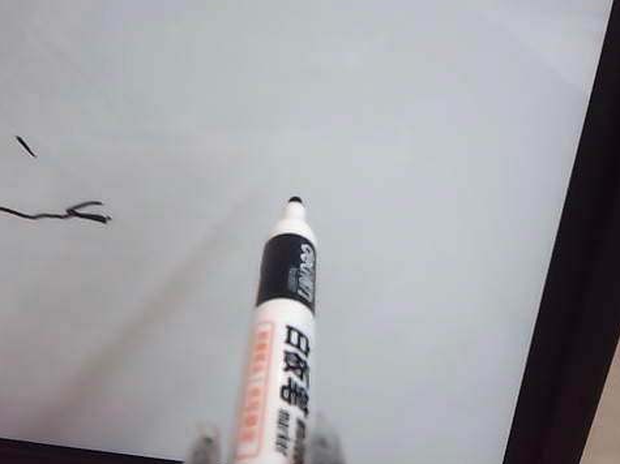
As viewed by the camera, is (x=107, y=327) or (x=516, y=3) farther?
(x=107, y=327)

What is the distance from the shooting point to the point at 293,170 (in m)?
0.29

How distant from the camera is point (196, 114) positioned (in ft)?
0.92

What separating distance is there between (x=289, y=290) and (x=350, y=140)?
6.23 inches

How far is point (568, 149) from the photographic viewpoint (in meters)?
0.27

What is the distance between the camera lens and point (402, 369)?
33.5 cm

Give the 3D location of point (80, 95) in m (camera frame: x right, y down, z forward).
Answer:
(-0.109, -0.065, 0.284)

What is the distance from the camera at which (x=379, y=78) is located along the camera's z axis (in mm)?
261

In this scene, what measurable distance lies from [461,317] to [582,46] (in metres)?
0.14

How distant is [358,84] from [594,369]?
0.607 feet

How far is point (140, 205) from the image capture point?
308 millimetres

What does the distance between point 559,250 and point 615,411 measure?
1386 millimetres

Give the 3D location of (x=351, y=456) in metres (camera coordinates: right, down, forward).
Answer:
(0.026, 0.138, 0.370)

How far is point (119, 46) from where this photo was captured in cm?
27.0

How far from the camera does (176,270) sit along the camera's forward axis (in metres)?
0.32

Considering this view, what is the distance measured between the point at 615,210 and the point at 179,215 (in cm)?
20.7

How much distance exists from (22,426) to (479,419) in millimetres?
293

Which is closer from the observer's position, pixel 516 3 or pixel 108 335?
pixel 516 3

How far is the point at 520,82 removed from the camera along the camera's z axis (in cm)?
25.4

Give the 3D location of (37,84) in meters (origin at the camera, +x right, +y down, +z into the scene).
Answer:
(-0.130, -0.071, 0.284)
